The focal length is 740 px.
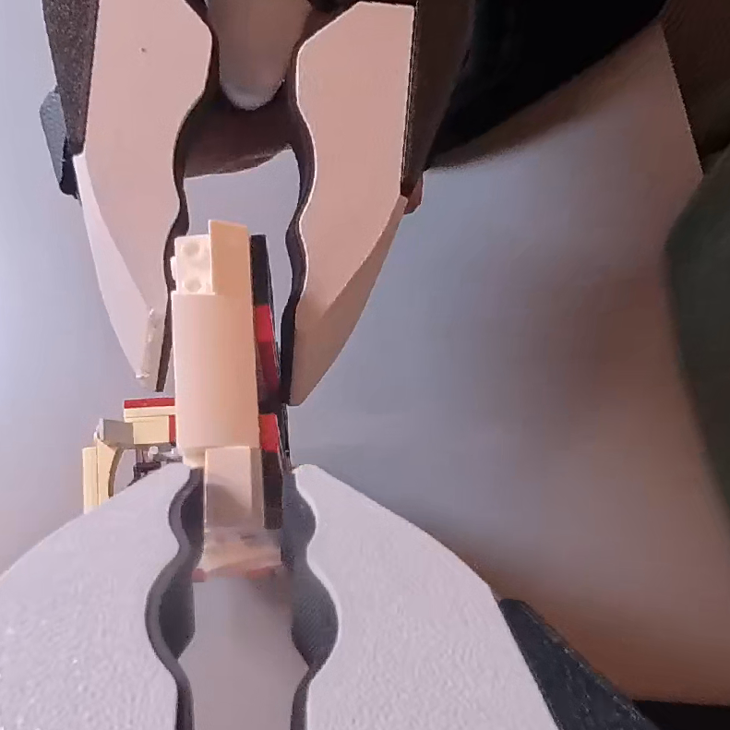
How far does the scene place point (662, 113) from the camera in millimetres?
399

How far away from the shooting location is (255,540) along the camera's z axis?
0.15m

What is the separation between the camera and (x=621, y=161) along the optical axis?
390 mm

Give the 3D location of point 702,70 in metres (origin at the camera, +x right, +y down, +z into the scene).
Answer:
(0.170, -0.141, 0.471)

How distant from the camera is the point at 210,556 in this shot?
0.15 meters

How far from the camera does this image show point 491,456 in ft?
1.10

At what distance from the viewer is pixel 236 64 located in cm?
21.8

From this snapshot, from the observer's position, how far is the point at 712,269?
34.5 cm

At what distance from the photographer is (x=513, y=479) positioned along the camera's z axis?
0.33 m

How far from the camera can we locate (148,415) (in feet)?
0.84
